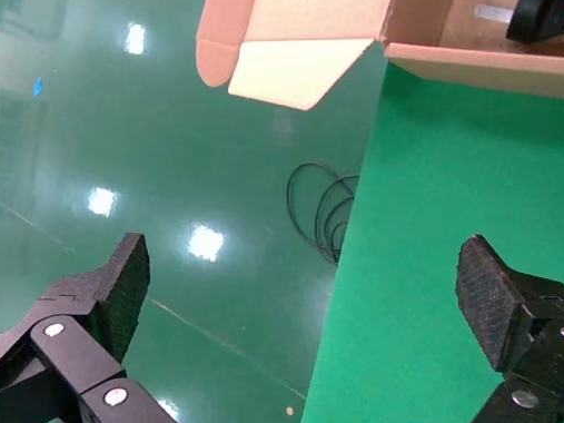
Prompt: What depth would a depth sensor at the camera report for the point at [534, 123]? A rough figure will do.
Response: Around 25 centimeters.

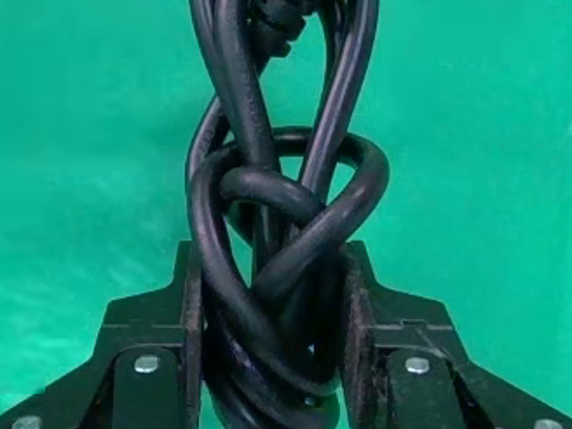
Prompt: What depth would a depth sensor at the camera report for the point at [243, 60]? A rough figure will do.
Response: Around 15 centimeters.

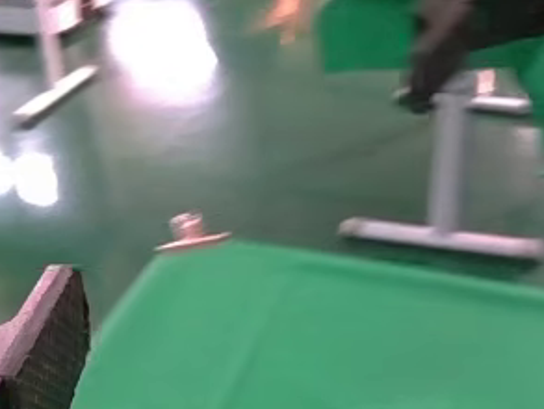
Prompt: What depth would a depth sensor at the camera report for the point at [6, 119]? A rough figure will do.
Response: Around 296 centimeters.

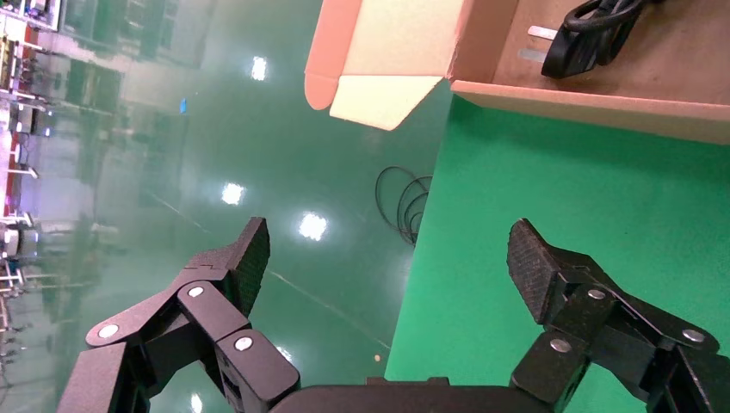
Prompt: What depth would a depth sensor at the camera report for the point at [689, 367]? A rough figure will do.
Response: Around 8 centimeters.

